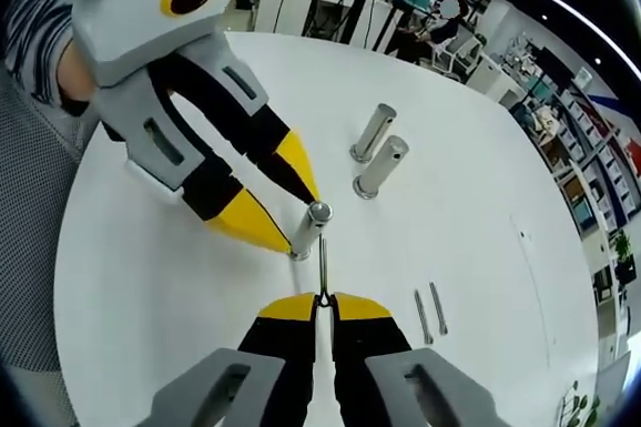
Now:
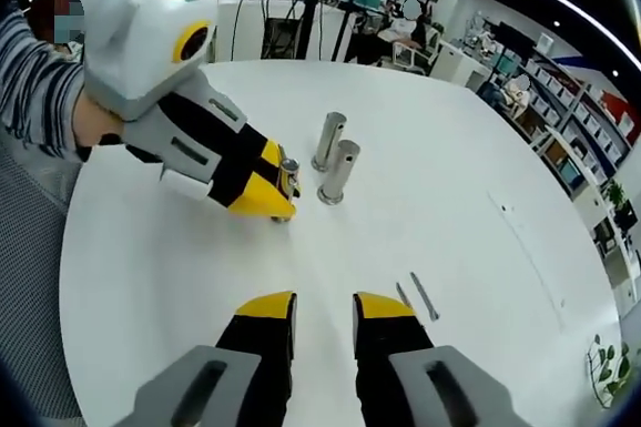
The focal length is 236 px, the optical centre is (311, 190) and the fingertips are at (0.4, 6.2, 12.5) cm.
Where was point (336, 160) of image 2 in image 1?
[381, 155]
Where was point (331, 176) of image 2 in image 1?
[370, 170]
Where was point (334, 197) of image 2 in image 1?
[369, 192]
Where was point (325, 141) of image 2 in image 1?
[370, 132]
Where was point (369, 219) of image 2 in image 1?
[400, 220]
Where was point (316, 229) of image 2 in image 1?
[348, 222]
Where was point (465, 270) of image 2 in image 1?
[478, 288]
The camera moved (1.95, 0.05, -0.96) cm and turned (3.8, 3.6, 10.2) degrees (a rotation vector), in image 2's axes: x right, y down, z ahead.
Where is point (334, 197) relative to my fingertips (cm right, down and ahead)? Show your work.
Match in image 1: (369, 192)
Lens distortion: too large to triangulate
Depth ≈ 22.7 cm
Right of the camera = (x - centre x) · depth / focal length = (334 - 311) · 22.7 / 236 = 2.2 cm
Down from the camera = (y - centre y) · depth / focal length = (197 - 190) · 22.7 / 236 = 0.7 cm
Offset = (right, down, depth) - fingertips = (2.2, 0.7, 22.7) - (0.4, 6.2, 12.5) = (1.8, -5.5, 10.2) cm
Would the fingertips close on that exact spot? no
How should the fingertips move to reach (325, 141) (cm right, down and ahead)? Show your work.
Match in image 1: (370, 132)
Lens distortion: too large to triangulate
Depth ≈ 23.4 cm
Right of the camera = (x - centre x) · depth / focal length = (325 - 311) · 23.4 / 236 = 1.4 cm
Down from the camera = (y - centre y) · depth / focal length = (141 - 190) · 23.4 / 236 = -4.9 cm
Offset = (right, down, depth) - fingertips = (1.4, -4.9, 23.4) - (0.4, 6.2, 12.5) = (1.0, -11.1, 10.9) cm
Would the fingertips close on that exact spot? no
